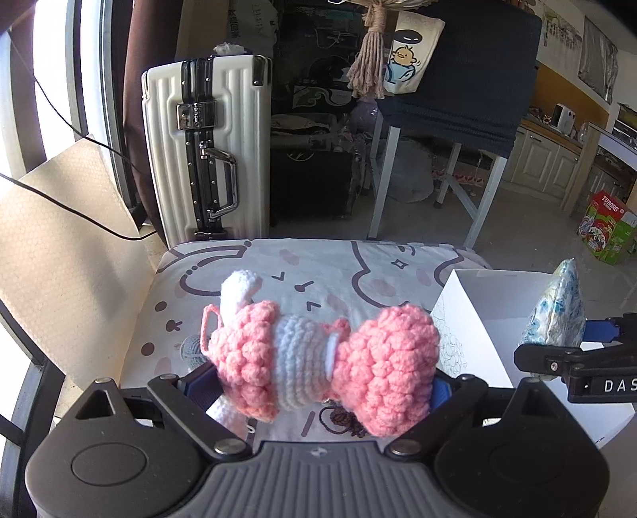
Check which of the surface at (104, 394) and the surface at (296, 179) is farther from the camera.
=> surface at (296, 179)
Check which of the surface at (481, 266) and the surface at (271, 481) is farther from the camera.
=> surface at (481, 266)
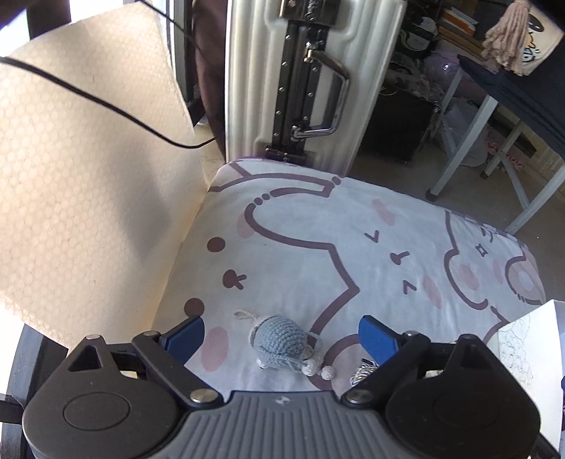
Check which of the surface at (295, 349) and the surface at (427, 174) is farther from the camera.
=> surface at (427, 174)
Check which of the surface at (121, 272) and the surface at (295, 61) is farther from the camera.
=> surface at (295, 61)
